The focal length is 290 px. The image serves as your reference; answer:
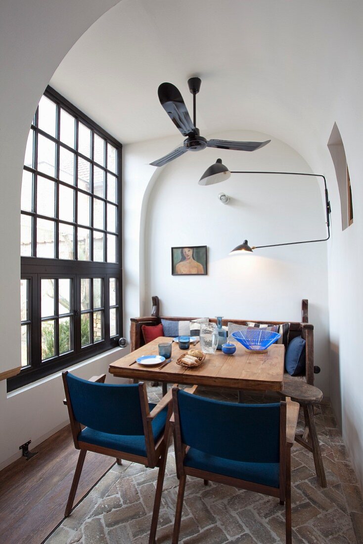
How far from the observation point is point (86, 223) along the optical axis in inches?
138

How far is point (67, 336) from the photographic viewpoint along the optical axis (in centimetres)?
313

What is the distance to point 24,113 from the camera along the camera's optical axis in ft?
6.26

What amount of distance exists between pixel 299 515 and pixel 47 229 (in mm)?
3035

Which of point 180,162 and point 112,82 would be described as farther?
point 180,162

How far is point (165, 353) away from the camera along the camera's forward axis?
84.7 inches

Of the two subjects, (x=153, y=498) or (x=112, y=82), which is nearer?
(x=153, y=498)

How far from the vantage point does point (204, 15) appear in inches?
79.0

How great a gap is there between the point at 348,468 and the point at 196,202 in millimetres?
3321

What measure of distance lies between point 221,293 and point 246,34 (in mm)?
2758

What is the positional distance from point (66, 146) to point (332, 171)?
8.91 ft

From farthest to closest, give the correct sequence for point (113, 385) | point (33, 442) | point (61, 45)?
1. point (33, 442)
2. point (61, 45)
3. point (113, 385)

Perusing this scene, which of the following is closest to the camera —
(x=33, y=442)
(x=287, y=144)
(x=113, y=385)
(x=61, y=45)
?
(x=113, y=385)

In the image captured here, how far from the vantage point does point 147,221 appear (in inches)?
172

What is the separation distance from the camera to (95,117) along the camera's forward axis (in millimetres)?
3467

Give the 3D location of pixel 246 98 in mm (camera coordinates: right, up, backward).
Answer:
(685, 1839, -3035)

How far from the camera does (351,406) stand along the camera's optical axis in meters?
2.19

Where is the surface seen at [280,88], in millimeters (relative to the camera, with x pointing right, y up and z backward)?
(863, 1600, -2490)

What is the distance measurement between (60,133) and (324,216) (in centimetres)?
319

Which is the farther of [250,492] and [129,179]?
[129,179]

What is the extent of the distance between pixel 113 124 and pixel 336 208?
281 centimetres

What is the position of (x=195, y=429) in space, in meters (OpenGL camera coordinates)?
(0.07, -0.73, -1.33)

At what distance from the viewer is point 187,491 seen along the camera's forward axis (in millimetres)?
1923
